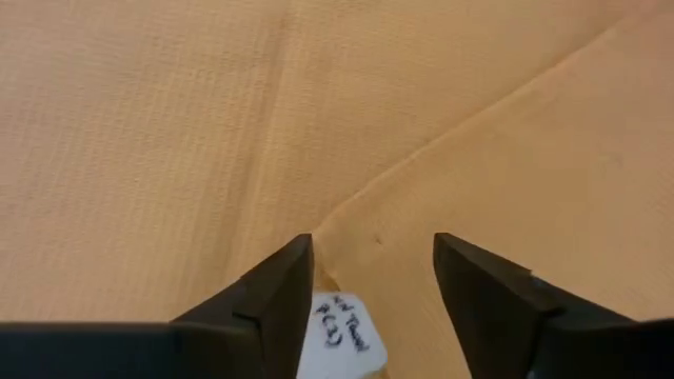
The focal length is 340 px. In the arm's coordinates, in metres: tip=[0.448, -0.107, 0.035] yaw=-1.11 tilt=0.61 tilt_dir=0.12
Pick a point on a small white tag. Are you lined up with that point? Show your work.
Small white tag: pixel (338, 315)
Spot straight below the gripper: (343, 258)
Offset right in the image ≈ -0.004 m
Offset up in the image ≈ -0.023 m
Image right, in the arm's axes = (cos(yaw), sin(yaw)) = (cos(-1.11), sin(-1.11)) = (0.445, -0.896)
Image up, in the arm's axes = (-sin(yaw), cos(yaw)) = (0.896, 0.445)
Move = offset right × image right + offset up × image up = -0.004 × (0.445, -0.896) + (-0.023) × (0.896, 0.445) = (-0.022, -0.007) m
Target = tip + move = (0.448, -0.107) + (-0.022, -0.007) = (0.426, -0.114) m
Distance to move = √((-0.022)² + (-0.007)²) = 0.023 m
Lined up (within 0.02 m)? 0.023 ≥ 0.02, so no
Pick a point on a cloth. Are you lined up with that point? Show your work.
Cloth: pixel (223, 125)
Spot straight below the gripper: (343, 258)
Offset right in the image ≈ -0.053 m
Offset up in the image ≈ 0.057 m
Image right, in the arm's axes = (cos(yaw), sin(yaw)) = (cos(-1.11), sin(-1.11)) = (0.445, -0.896)
Image up, in the arm's axes = (-sin(yaw), cos(yaw)) = (0.896, 0.445)
Move = offset right × image right + offset up × image up = -0.053 × (0.445, -0.896) + 0.057 × (0.896, 0.445) = (0.027, 0.073) m
Target = tip + move = (0.448, -0.107) + (0.027, 0.073) = (0.475, -0.034) m
Distance to move = √(0.027² + 0.073²) = 0.078 m
Lined up (within 0.02 m)? 0.078 ≥ 0.02, so no
